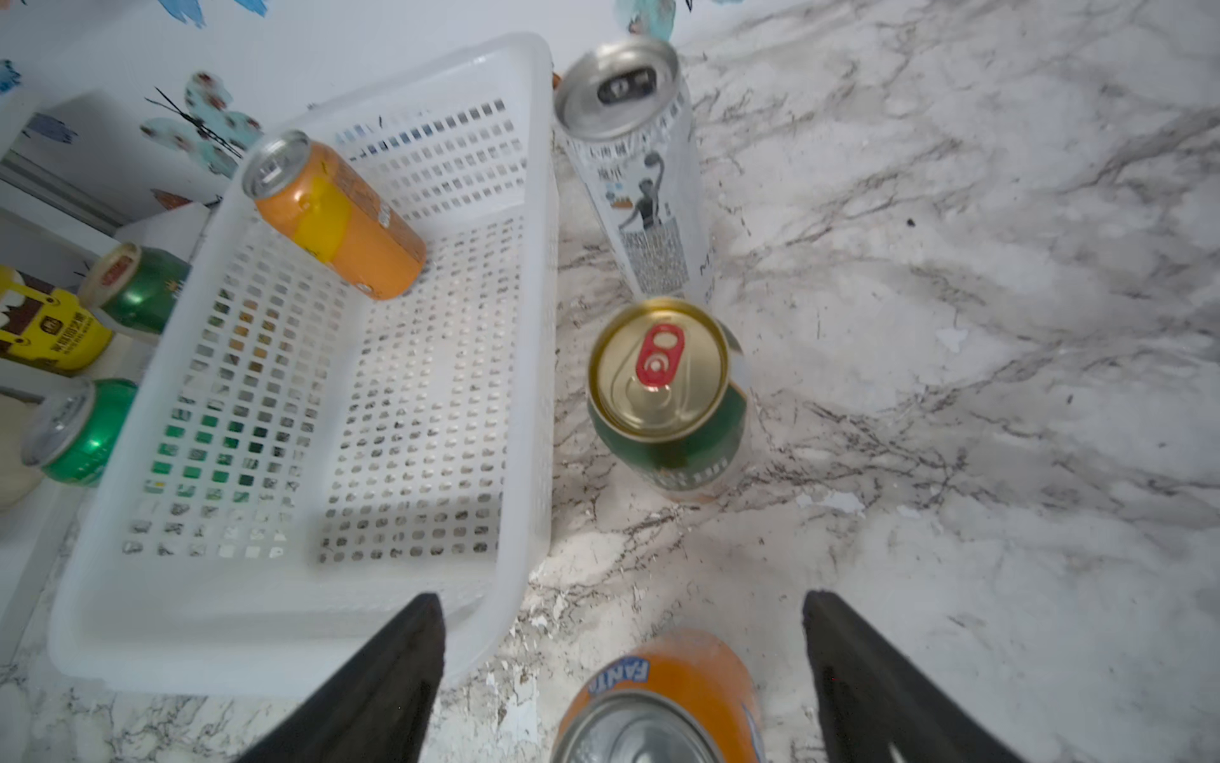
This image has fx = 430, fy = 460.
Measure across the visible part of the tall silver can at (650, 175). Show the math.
Real size ≈ 5.1 cm
Edge pixels: (589, 193), (698, 162)
Size in pixels = √((698 − 589)² + (193 − 162)²) = 113 px
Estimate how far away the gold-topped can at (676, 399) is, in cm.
15.8
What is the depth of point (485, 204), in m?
0.371
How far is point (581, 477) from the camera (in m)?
0.270
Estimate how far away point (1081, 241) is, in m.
0.238
